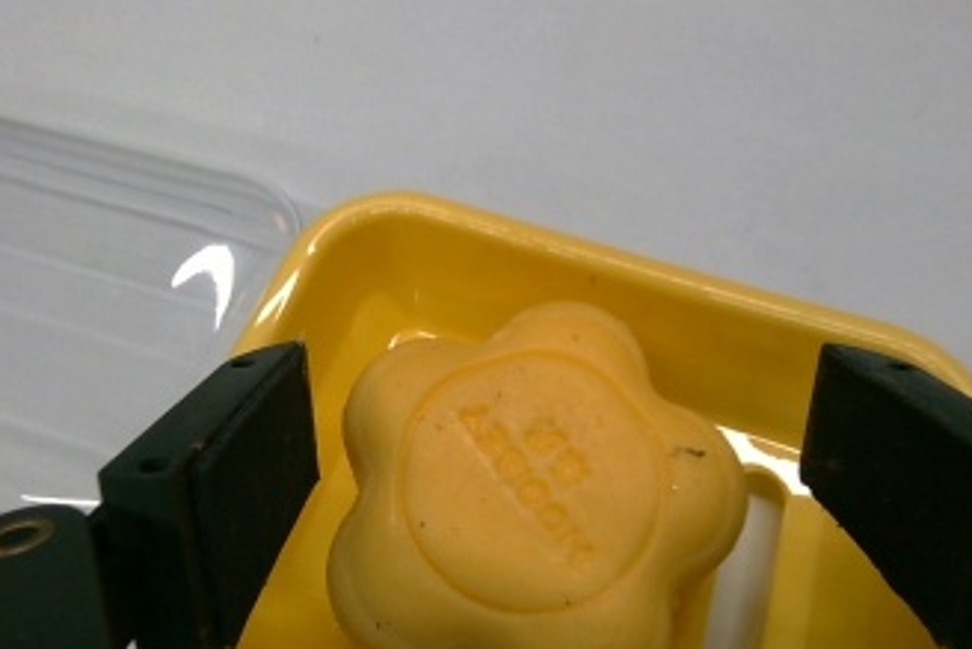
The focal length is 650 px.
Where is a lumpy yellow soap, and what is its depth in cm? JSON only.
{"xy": [552, 499], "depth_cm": 8.9}
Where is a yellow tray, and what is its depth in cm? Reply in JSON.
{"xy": [410, 265], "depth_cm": 13.3}
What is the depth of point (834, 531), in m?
0.12
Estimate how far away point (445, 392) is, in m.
0.10
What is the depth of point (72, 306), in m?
0.16
